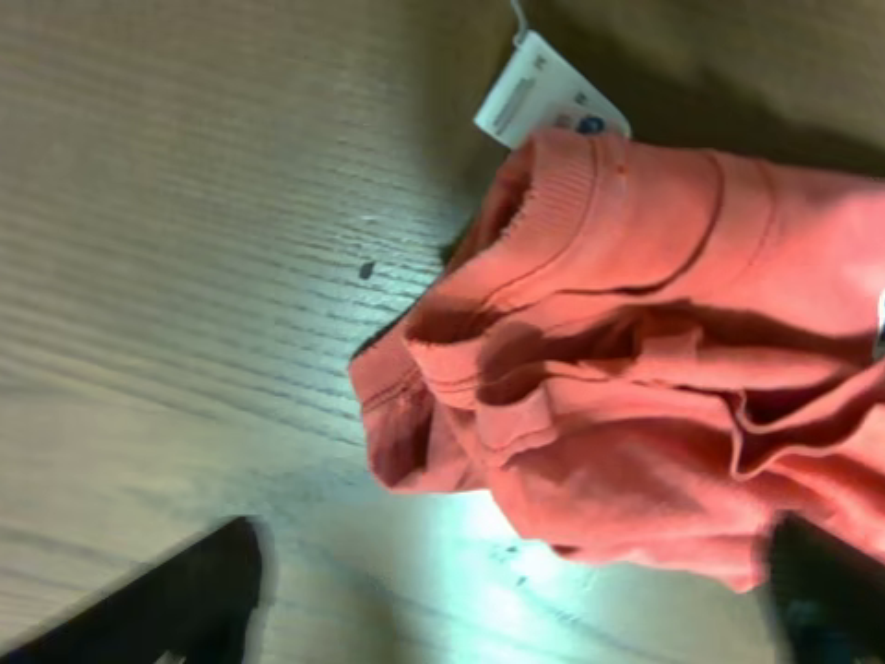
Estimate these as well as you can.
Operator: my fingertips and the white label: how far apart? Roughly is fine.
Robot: 13 centimetres
